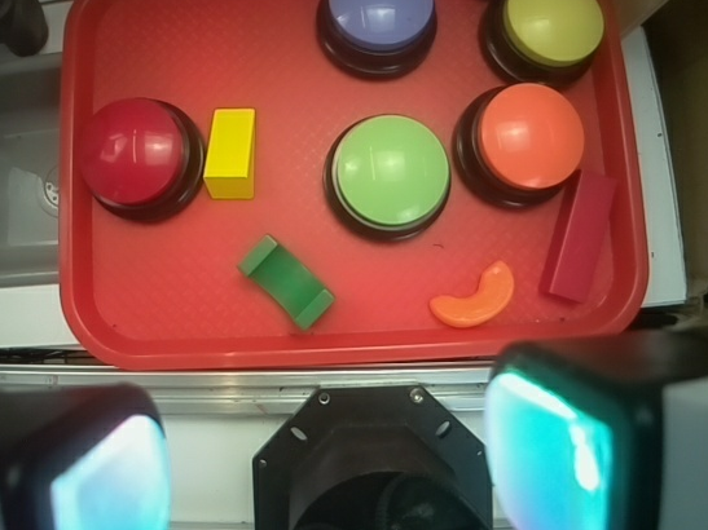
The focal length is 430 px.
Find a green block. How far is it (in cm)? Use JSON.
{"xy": [285, 281], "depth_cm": 27.3}
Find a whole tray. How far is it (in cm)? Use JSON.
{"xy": [196, 45], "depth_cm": 30.3}
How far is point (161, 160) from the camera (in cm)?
26.3
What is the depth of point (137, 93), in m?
0.30
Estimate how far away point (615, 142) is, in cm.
29.5
